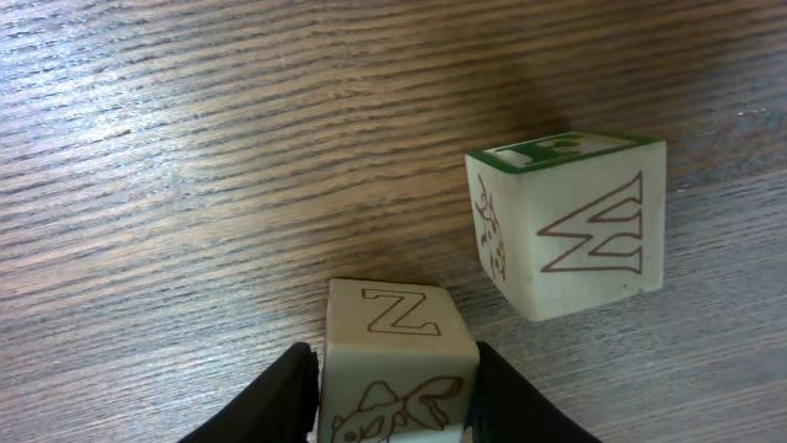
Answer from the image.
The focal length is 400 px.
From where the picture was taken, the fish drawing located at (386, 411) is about 8 centimetres away.
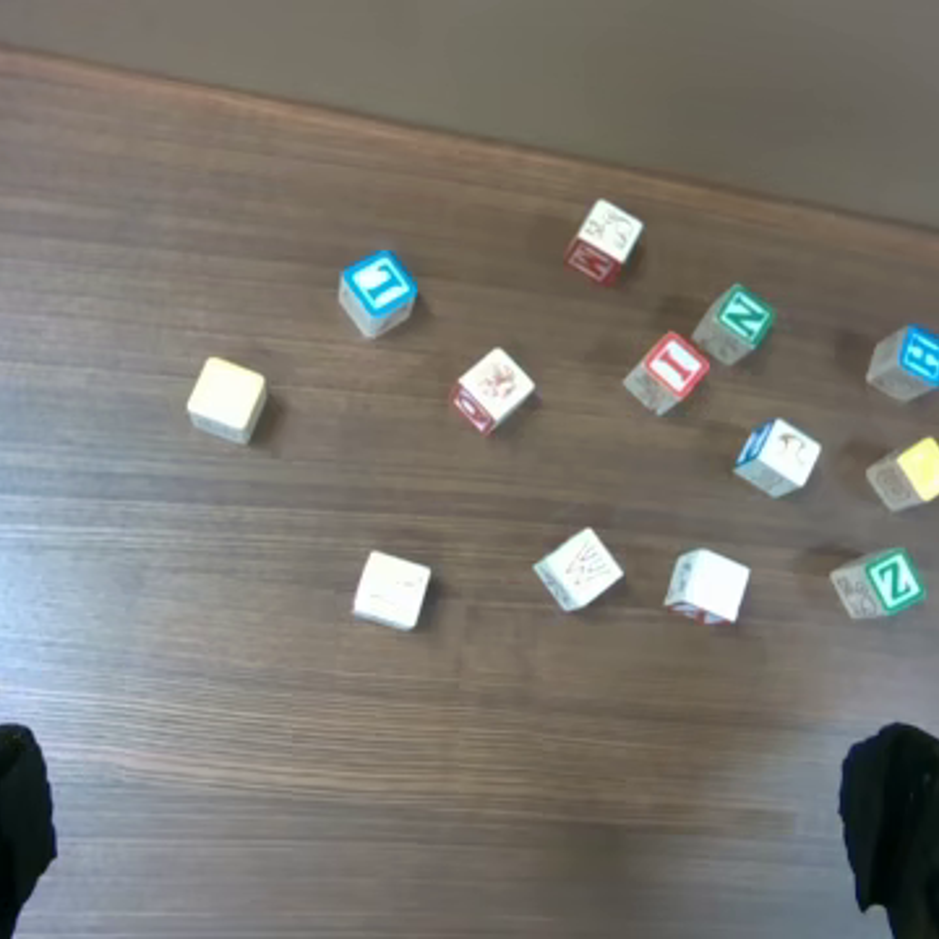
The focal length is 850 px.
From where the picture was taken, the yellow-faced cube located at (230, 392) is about 42 centimetres away.
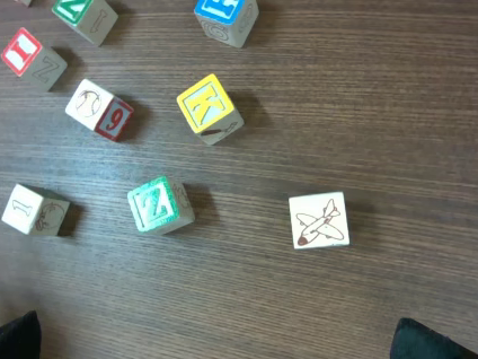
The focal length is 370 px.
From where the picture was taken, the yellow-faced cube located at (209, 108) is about 23 centimetres away.
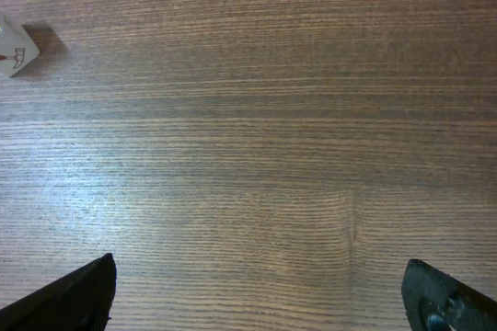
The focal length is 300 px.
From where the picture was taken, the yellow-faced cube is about 19 centimetres away.
